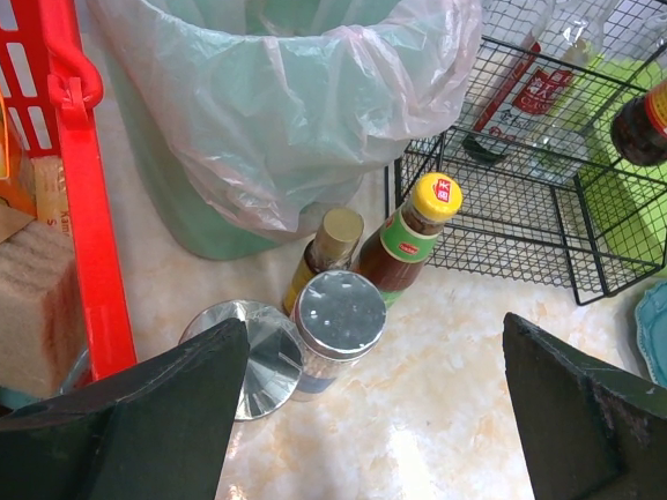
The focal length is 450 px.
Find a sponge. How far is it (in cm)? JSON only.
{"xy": [38, 323], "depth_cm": 22.9}
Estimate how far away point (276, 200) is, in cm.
30.0
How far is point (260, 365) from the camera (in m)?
0.248
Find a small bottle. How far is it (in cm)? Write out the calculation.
Location: (393, 256)
Edges: (389, 217), (430, 251)
Size in the image = sqrt((430 - 389)**2 + (251 - 217)**2) = 53 px
Real size ~ 3.9 cm
Distance from the camera = focal length * real size / size in the image = 450 * 3.9 / 53 = 33.1 cm
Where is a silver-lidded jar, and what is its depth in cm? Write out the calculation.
Location: (339, 312)
Edges: (339, 270), (339, 374)
Size in the image = 374 - 270 = 104 px
Real size ~ 7.0 cm
Distance from the camera = focal length * real size / size in the image = 450 * 7.0 / 104 = 30.3 cm
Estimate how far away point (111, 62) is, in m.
0.267
